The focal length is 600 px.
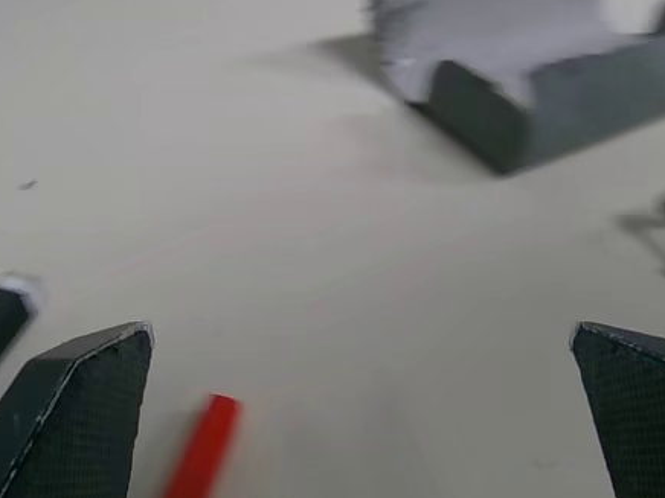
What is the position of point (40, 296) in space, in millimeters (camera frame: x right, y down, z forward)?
(-86, 14, 174)

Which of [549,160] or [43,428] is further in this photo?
[549,160]

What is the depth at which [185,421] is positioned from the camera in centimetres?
14.7

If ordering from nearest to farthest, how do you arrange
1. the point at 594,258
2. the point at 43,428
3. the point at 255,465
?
the point at 43,428
the point at 255,465
the point at 594,258

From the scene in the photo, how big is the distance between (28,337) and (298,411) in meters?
0.079

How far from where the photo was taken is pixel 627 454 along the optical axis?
3.40 inches

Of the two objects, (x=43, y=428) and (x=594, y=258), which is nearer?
(x=43, y=428)

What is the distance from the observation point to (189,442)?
5.47 inches

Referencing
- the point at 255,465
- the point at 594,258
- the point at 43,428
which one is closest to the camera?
the point at 43,428

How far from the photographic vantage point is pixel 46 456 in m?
0.062

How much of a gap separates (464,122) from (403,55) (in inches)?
2.43

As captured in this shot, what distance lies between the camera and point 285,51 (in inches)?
11.85

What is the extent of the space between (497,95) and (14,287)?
0.183 metres

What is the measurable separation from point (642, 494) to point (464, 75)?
0.643 feet

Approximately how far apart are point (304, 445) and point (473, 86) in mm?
164

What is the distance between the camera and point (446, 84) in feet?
0.844

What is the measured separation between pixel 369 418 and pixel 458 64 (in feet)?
0.521

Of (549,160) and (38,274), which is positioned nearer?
(38,274)

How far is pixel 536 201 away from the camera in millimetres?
222

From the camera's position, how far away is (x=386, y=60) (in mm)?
289

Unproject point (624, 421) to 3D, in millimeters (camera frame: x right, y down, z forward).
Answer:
(42, 25, 88)

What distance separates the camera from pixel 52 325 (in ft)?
0.545

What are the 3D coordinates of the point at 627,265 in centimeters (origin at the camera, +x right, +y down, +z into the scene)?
(9.6, 0.6, 20.0)
